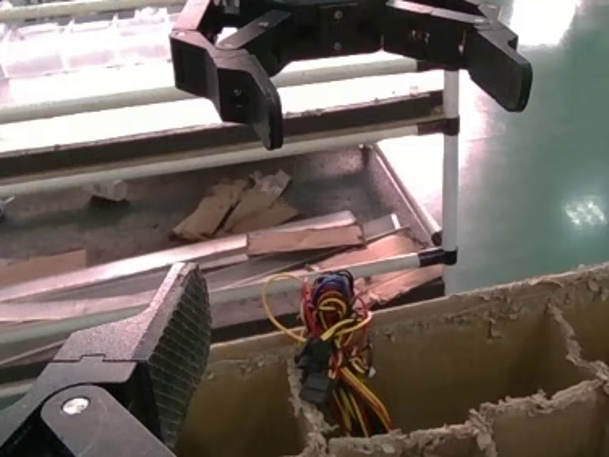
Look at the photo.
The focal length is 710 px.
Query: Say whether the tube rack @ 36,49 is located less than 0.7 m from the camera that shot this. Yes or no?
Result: no
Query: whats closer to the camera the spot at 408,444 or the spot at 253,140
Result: the spot at 408,444
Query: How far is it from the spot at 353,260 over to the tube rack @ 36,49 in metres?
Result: ~0.78 m
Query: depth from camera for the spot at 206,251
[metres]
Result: ~1.55 m
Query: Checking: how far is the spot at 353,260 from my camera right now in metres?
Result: ~1.47 m
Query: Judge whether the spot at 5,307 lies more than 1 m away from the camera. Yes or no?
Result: yes
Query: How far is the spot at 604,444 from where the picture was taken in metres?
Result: ~0.40 m
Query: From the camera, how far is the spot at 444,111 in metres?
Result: ~1.19 m
